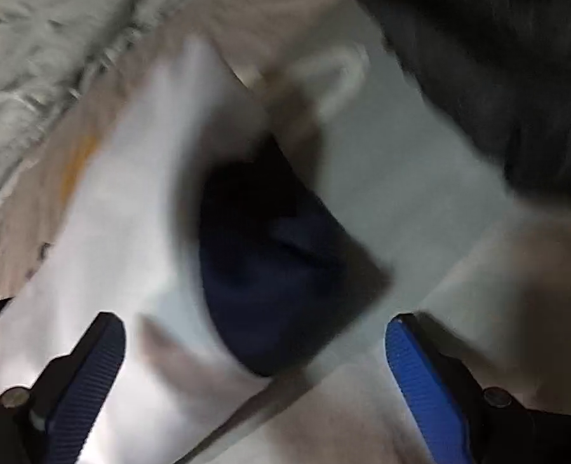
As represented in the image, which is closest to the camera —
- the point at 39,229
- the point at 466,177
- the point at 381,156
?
the point at 466,177

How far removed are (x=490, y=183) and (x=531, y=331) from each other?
5.8 centimetres

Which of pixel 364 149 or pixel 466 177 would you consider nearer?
pixel 466 177

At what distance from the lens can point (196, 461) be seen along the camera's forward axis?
0.486 feet

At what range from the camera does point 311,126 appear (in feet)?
0.679

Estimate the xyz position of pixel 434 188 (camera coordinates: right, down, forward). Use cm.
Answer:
(6.0, -1.7, 14.9)

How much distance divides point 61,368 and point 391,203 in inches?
5.26

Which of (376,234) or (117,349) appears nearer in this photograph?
(117,349)

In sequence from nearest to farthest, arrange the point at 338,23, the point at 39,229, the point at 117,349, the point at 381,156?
the point at 117,349
the point at 381,156
the point at 338,23
the point at 39,229

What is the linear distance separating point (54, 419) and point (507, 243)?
141 mm

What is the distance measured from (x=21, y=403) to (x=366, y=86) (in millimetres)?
201

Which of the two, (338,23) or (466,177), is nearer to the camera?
(466,177)

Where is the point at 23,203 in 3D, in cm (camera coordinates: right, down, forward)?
(-38.8, -3.9, 48.3)

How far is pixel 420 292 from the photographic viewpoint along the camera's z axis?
0.134 m

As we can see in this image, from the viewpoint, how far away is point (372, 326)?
0.140m

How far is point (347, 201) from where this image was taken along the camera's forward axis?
0.172 m

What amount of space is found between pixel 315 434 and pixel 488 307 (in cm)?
7.6

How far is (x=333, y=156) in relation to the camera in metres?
0.188

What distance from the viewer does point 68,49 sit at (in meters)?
0.446

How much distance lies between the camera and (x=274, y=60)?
0.864 ft

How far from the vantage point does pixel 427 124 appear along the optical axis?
0.163 metres

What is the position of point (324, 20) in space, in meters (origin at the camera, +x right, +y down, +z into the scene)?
(0.030, -0.152, 0.252)

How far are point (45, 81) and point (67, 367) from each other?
547 millimetres
